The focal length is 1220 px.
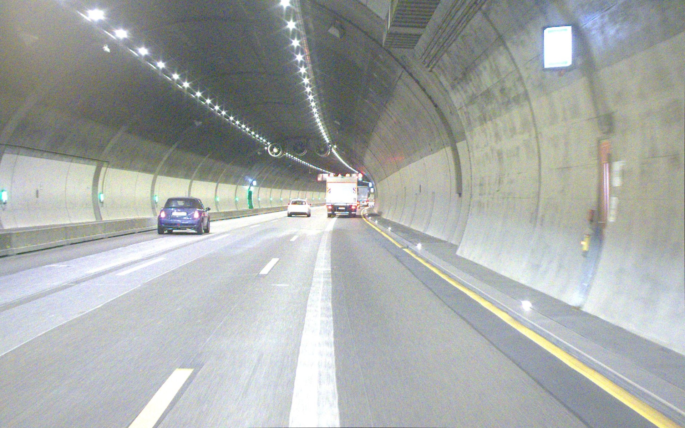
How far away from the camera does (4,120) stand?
144 ft

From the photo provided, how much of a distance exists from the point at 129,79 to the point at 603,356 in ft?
151

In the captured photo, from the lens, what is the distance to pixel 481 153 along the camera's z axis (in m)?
29.3

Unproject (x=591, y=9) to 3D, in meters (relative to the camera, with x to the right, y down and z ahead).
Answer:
(3.00, -2.37, 14.60)

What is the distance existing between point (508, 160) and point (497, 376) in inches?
587

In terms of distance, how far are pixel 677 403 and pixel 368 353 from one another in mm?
3891

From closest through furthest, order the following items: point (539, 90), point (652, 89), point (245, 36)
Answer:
point (652, 89) < point (539, 90) < point (245, 36)

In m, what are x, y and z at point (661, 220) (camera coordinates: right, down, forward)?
(3.45, 0.11, 13.12)

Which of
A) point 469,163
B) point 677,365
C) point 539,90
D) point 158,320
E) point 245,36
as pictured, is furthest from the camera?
point 245,36

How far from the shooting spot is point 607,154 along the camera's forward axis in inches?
622

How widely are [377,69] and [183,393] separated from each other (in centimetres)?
3631

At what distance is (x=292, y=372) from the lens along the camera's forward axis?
1057 cm

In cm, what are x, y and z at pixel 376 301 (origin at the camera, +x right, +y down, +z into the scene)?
(53, 132, 1764)

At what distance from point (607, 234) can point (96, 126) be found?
45.0 metres

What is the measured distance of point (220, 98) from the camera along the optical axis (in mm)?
75065

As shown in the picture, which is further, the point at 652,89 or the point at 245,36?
the point at 245,36

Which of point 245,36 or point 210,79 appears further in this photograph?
point 210,79

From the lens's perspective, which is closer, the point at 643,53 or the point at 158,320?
the point at 643,53

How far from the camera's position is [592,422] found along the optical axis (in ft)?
27.4

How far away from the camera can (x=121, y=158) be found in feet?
225

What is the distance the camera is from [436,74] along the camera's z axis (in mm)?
34086

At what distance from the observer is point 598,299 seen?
1523 centimetres

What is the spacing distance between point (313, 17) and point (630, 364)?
1206 inches
